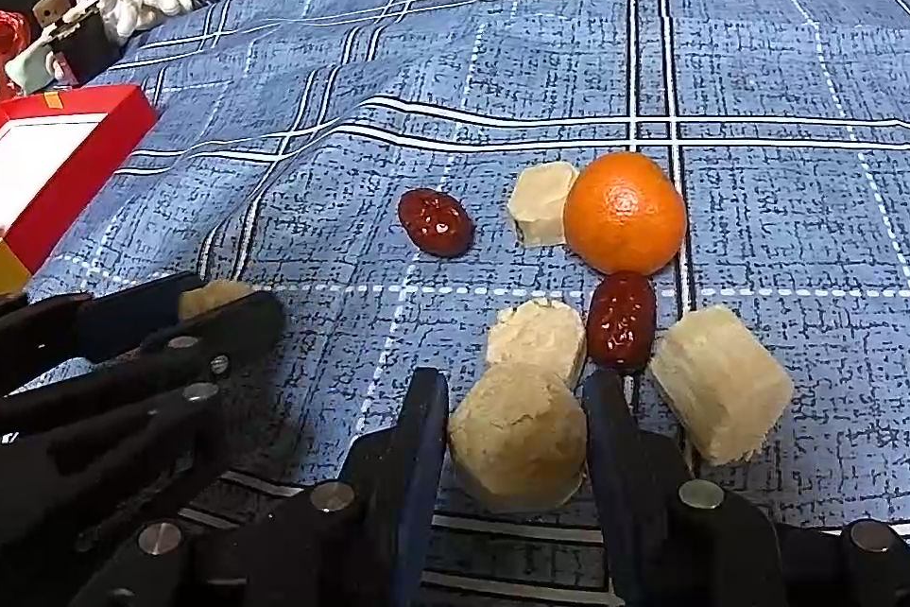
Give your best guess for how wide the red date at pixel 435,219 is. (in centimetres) The width across the red date at pixel 435,219 works out to 1.9 centimetres.
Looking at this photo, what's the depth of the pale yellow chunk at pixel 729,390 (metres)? The estimated depth of the pale yellow chunk at pixel 729,390 from the camera is 0.113 metres.
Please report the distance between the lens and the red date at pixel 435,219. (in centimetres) The camera sees the red date at pixel 435,219 at a depth of 18.1 centimetres.
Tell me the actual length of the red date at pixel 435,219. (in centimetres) From one end to the other, the red date at pixel 435,219 is roughly 2.7 centimetres.
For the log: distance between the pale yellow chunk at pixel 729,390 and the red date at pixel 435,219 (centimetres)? Taking depth into account, the pale yellow chunk at pixel 729,390 and the red date at pixel 435,219 are 10.4 centimetres apart.
